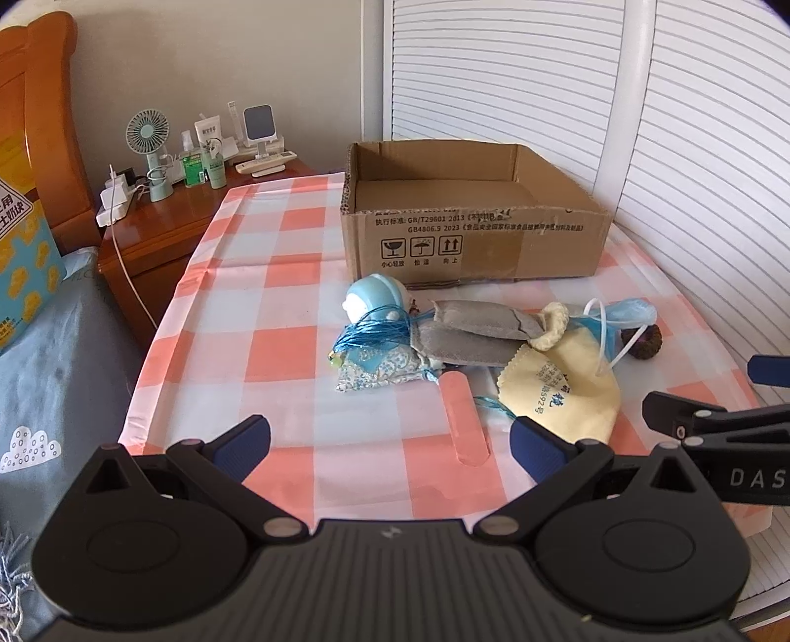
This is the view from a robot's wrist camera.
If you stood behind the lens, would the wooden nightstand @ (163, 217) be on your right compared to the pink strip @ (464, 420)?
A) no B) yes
A
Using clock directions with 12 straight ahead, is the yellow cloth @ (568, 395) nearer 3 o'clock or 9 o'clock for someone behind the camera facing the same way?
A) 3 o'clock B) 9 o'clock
A
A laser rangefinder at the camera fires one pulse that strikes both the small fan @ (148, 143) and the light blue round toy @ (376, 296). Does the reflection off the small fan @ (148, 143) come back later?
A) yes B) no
A
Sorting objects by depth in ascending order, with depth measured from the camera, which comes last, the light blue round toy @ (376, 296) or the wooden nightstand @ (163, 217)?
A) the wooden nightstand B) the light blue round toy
A
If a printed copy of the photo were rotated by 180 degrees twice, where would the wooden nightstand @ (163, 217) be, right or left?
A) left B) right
A
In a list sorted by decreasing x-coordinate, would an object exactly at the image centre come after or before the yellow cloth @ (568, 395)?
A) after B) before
A
